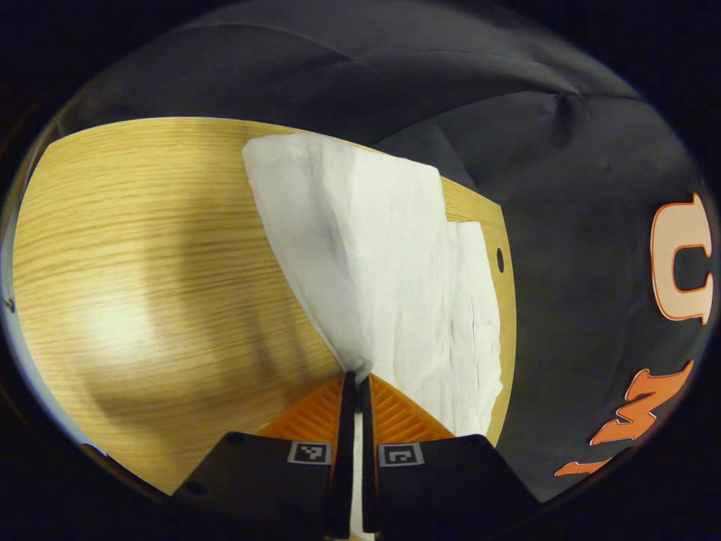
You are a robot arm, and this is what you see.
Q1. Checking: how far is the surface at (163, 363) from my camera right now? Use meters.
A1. Approx. 0.077 m.

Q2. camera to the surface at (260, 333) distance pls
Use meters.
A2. Approx. 0.116 m.

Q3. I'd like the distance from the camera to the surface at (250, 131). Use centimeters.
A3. Approx. 11.8 cm.

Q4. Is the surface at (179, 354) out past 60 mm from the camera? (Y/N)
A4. Y.

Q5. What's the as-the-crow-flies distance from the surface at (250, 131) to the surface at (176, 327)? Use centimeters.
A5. Approx. 13.7 cm.

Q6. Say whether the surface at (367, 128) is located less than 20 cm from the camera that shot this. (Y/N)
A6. N.

